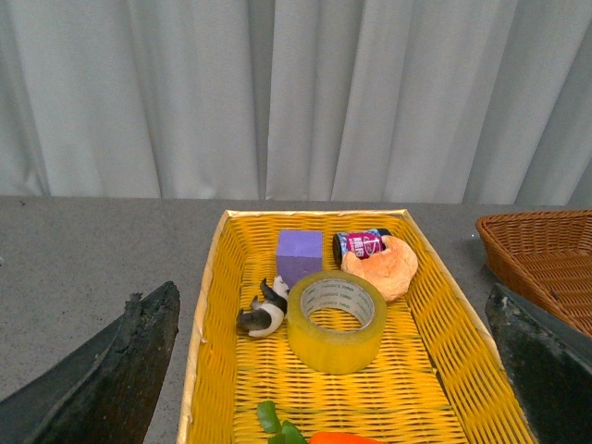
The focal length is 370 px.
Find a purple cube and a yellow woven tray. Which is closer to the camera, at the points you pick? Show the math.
Purple cube: at (299, 253), depth ≈ 45.1 cm
Yellow woven tray: at (435, 386), depth ≈ 37.6 cm
Depths: 37.6 < 45.1
Closer to the camera: yellow woven tray
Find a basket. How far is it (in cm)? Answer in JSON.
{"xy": [539, 252], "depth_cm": 57.8}
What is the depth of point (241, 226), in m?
0.54
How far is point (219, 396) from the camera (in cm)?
32.8
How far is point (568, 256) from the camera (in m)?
0.57
